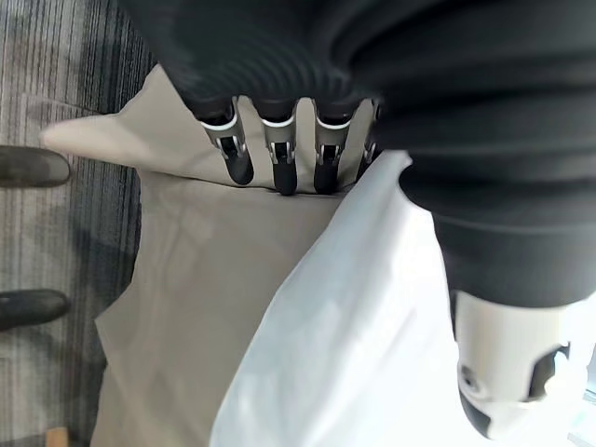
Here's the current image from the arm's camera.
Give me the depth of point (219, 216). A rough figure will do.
9 inches
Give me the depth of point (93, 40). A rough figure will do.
19 inches
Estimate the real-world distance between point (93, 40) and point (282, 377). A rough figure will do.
25 inches
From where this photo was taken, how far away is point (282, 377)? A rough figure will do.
5 inches
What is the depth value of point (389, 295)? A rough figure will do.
5 inches
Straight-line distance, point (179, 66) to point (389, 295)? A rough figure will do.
4 inches
